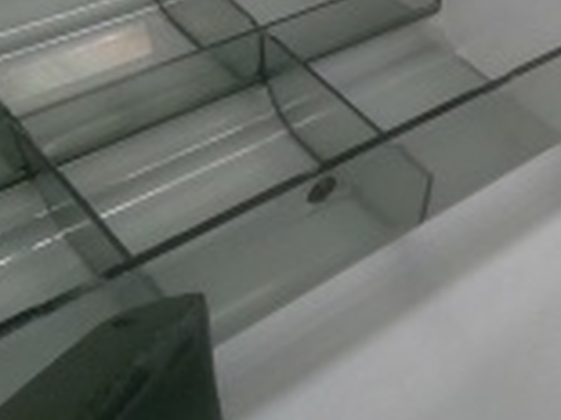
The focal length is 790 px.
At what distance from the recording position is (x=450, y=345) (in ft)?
0.546

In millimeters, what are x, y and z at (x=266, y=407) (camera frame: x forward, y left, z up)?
(158, 3, -39)

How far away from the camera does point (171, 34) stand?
233 millimetres

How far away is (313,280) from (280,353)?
0.67 inches

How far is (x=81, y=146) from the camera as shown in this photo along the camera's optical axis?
7.43 inches

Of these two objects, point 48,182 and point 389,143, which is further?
point 48,182

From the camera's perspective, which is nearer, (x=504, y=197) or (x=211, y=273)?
(x=211, y=273)

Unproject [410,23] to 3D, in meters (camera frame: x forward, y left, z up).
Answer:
(0.227, -0.038, 0.053)

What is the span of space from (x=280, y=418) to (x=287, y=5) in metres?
0.136

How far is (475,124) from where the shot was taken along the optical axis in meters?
0.159

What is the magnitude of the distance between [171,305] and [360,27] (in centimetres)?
14.6

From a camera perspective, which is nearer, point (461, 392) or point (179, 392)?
point (179, 392)

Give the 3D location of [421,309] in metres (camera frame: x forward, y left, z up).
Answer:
(0.173, -0.032, -0.022)

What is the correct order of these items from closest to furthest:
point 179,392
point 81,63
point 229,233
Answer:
point 179,392
point 229,233
point 81,63

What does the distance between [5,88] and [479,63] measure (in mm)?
124

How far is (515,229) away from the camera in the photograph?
7.41 inches

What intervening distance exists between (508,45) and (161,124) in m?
0.093

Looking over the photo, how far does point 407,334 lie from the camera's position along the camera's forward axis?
0.169 metres

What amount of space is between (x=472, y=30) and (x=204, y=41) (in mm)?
73

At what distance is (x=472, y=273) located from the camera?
0.589ft

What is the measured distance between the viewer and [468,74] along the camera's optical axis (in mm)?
225

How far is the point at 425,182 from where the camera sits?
0.163m

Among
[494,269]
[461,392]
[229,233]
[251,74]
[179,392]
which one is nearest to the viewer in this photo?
[179,392]
